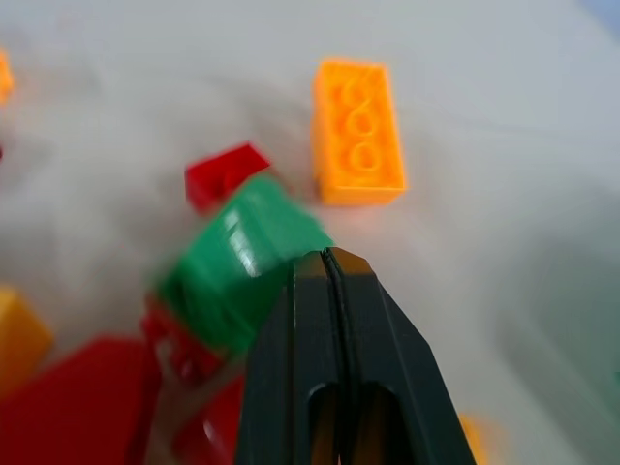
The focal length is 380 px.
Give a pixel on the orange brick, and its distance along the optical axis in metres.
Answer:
[356, 131], 0.151 metres

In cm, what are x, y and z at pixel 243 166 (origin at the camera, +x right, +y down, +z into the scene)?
(-2.3, -2.5, 14.5)

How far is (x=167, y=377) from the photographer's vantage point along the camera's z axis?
113mm

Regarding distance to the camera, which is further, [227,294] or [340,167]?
[340,167]

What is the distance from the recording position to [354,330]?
0.212 feet

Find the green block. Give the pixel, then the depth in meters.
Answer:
(236, 266), 0.099 meters

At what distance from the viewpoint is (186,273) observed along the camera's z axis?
100 millimetres

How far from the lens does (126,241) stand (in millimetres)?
141

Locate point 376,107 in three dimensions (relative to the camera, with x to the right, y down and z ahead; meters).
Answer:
(0.030, -0.052, 0.160)

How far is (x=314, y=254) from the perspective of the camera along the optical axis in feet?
0.293

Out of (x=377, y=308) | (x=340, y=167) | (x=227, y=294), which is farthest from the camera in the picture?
(x=340, y=167)

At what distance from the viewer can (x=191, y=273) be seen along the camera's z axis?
0.324ft

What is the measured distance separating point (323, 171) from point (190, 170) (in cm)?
5.1

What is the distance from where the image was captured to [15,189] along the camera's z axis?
0.142 metres

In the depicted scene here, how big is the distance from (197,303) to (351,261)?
0.143 ft

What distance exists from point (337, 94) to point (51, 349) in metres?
0.137

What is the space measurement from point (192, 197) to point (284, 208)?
0.172 feet

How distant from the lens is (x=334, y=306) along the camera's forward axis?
0.071 m
